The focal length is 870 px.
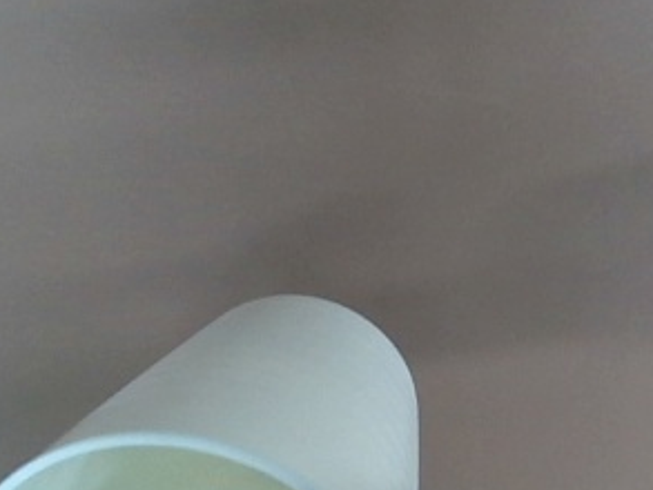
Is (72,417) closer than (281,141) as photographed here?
No

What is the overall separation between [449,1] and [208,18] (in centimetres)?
7.3

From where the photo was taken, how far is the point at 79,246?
30.8 cm

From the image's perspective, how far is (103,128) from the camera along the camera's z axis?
29.0 cm

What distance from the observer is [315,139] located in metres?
0.276

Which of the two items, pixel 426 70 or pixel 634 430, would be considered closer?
pixel 426 70

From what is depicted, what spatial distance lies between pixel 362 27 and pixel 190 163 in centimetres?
7.2

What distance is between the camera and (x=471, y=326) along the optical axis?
0.290 metres

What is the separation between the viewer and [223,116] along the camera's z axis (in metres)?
0.280

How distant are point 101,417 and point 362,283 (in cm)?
15.6

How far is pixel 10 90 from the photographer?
0.292 m

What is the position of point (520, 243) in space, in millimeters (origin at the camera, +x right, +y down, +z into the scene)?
(63, 0, 275)

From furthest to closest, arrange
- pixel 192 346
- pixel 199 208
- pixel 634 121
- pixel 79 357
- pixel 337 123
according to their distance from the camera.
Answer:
pixel 79 357, pixel 199 208, pixel 337 123, pixel 634 121, pixel 192 346

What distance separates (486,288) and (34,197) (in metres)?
0.154

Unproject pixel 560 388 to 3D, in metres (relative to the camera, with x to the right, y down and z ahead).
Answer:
(0.081, 0.050, 0.292)

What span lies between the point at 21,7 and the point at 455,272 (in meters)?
0.158

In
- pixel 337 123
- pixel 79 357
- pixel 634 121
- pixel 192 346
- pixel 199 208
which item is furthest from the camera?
pixel 79 357

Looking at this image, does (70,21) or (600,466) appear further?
(600,466)

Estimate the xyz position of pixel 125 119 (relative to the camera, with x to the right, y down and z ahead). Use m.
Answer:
(-0.062, -0.040, 0.287)

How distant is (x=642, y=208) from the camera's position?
0.262 m

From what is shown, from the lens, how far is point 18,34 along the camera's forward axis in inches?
11.17

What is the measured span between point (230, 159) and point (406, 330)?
0.082 meters

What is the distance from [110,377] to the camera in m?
0.326
